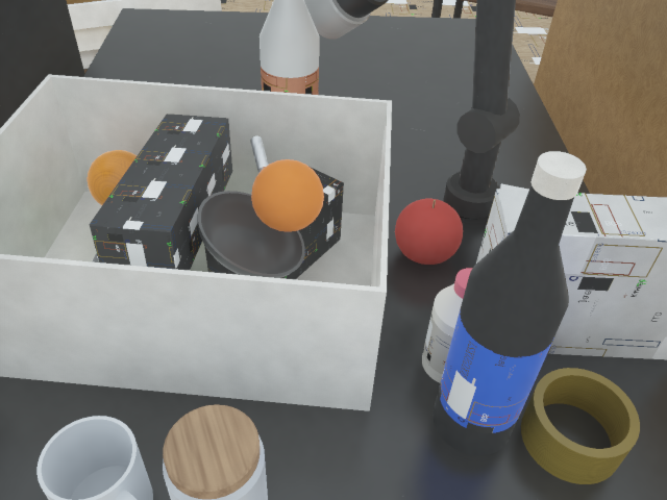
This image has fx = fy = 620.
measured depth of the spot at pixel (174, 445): 426mm.
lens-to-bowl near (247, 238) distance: 625mm.
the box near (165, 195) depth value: 572mm.
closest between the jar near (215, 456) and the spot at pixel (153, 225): The jar near (215, 456).
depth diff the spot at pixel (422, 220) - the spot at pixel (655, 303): 106mm.
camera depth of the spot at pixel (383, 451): 573mm.
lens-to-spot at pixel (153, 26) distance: 1219mm.
